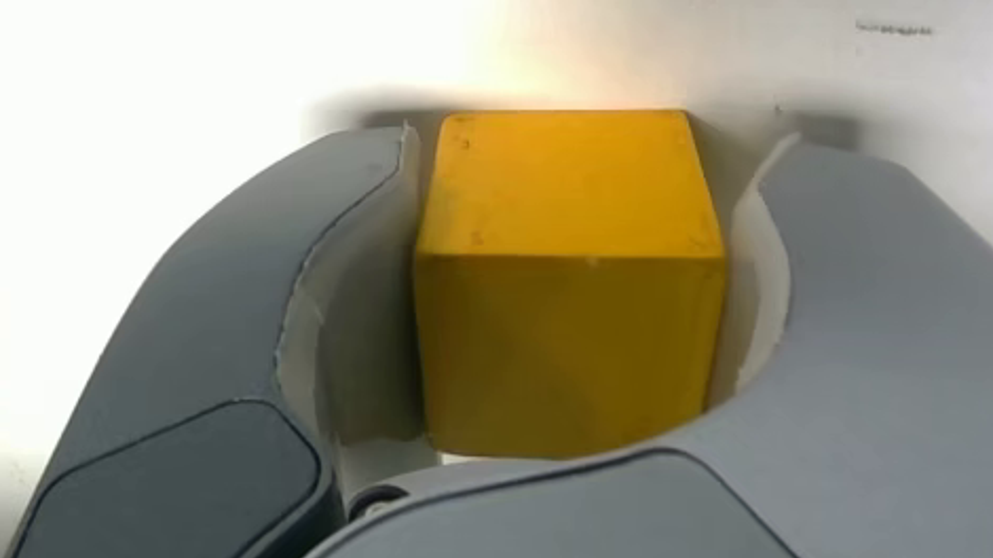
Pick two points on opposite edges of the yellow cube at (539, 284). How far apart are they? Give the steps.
Actual size: about 4.0 cm
Edges: (415, 284), (725, 284)
Size in pixels = 725 - 415 = 310 px
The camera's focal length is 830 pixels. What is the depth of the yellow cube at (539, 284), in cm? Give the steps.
Distance = focal length * actual size / size in pixels = 830 * 4.0 / 310 = 10.7 cm
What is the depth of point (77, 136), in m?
0.154
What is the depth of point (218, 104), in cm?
14.6
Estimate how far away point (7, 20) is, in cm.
14.3
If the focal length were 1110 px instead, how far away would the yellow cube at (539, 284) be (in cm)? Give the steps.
Distance = focal length * actual size / size in pixels = 1110 * 4.0 / 310 = 14.3 cm
